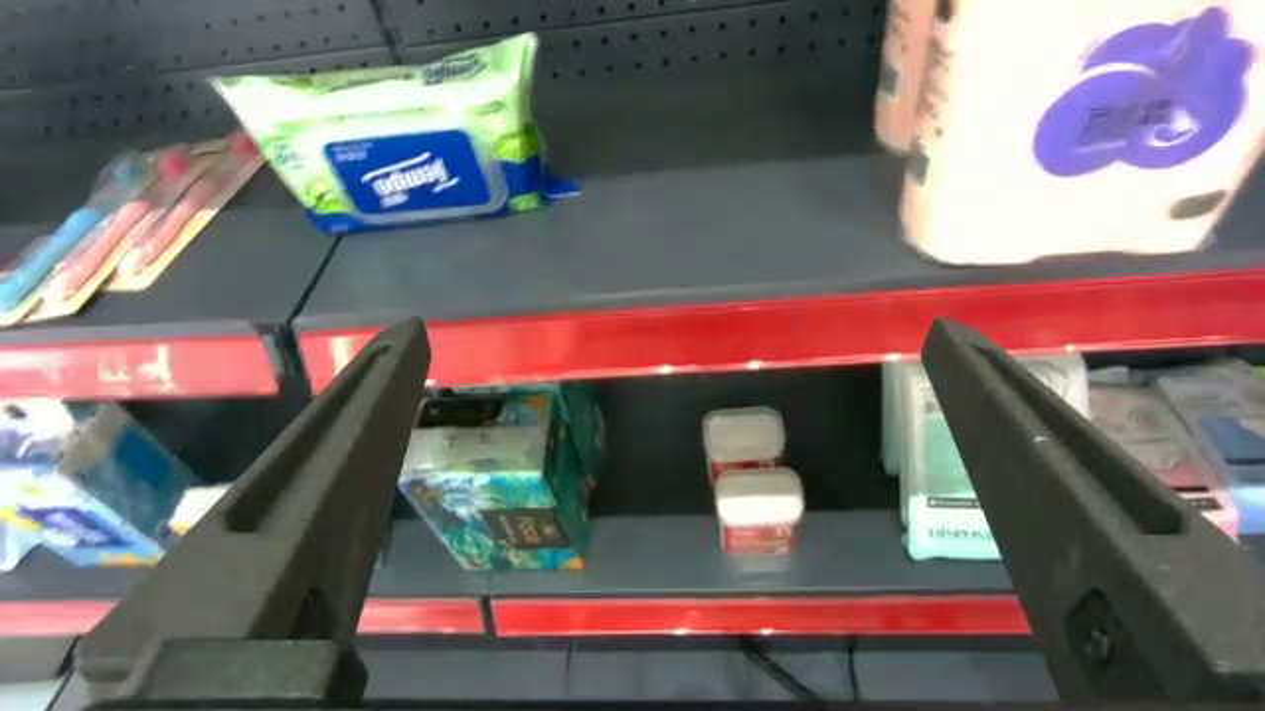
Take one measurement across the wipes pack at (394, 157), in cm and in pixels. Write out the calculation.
Physical span ≈ 9.7 cm
Opposite edges: (382, 68), (404, 224)
Apparent span = √((404 - 382)² + (224 - 68)²) = 158 px
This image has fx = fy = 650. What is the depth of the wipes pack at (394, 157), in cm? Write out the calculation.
Depth = focal length × physical span / apparent span = 650 × 9.7 / 158 = 39.9 cm
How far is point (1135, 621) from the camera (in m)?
0.072
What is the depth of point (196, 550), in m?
0.077
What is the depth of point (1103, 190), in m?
0.300
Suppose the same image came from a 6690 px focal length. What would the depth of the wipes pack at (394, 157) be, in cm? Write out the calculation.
Depth = focal length × physical span / apparent span = 6690 × 9.7 / 158 = 410.7 cm
